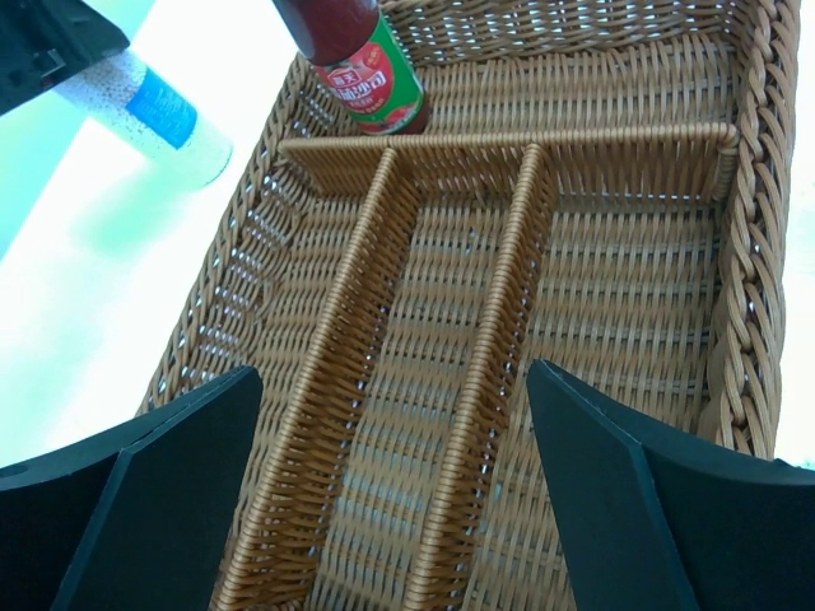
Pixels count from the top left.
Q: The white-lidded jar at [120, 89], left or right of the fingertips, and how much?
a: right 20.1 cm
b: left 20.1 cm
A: b
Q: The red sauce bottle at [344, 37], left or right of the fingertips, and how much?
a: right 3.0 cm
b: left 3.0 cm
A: b
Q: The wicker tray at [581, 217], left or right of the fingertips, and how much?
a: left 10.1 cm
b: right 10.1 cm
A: b
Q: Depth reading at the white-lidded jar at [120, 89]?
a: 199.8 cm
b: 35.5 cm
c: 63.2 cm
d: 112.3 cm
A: b
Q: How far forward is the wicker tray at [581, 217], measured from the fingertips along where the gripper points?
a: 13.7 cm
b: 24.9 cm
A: a
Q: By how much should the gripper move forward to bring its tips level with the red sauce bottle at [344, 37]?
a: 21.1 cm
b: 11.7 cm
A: a
